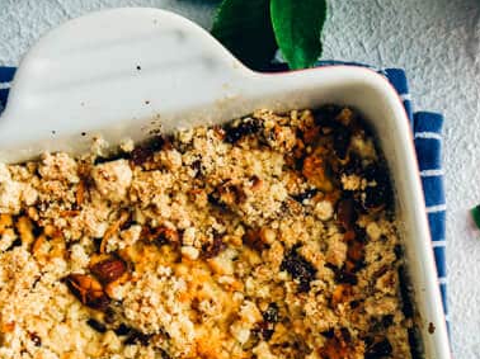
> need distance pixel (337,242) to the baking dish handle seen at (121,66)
9.9 cm
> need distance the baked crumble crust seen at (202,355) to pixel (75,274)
5.4 cm
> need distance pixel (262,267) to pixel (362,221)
4.0 cm
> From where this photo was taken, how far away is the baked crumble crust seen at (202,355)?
58.0 cm
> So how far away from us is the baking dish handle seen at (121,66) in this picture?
55.0 cm
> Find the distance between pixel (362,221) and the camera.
58.0 cm
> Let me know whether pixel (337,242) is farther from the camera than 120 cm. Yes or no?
no
